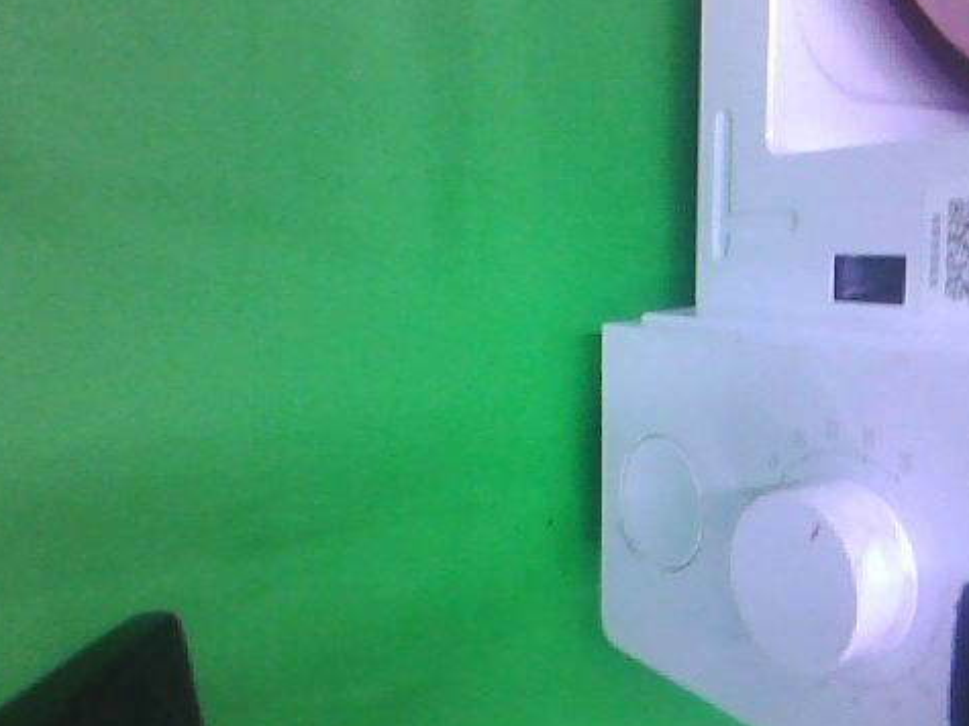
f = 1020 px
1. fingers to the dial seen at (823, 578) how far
The distance from the fingertips to the dial seen at (823, 578) is 9.1 centimeters.
